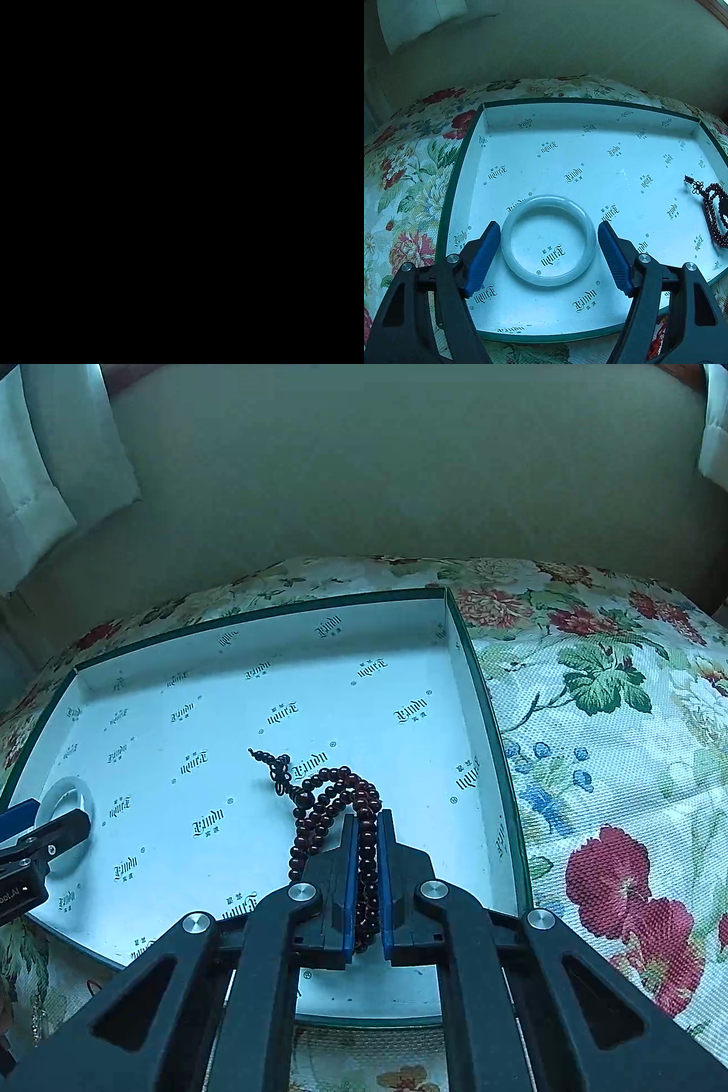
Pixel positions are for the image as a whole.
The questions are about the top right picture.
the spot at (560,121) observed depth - 0.195 m.
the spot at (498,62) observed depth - 0.321 m.
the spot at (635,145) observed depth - 0.185 m.
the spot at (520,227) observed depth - 0.131 m.
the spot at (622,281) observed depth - 0.069 m.
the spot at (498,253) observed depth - 0.119 m.
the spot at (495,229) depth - 0.110 m.
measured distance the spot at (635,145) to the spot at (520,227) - 0.160 m.
